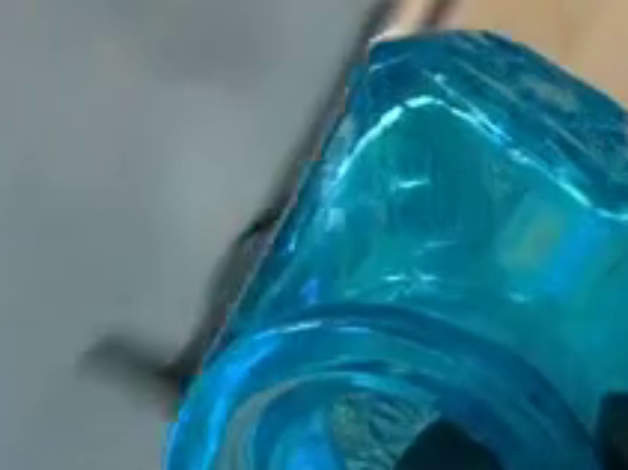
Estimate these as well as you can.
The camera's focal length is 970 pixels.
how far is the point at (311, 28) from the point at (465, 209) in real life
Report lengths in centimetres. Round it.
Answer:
150 cm
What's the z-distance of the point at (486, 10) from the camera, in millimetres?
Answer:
479 mm
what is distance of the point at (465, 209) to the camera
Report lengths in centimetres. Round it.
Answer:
11 cm
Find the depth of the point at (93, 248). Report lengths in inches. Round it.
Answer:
62 in
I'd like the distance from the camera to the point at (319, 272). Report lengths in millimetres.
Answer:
117 mm
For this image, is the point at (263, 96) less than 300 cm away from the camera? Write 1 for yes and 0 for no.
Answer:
1
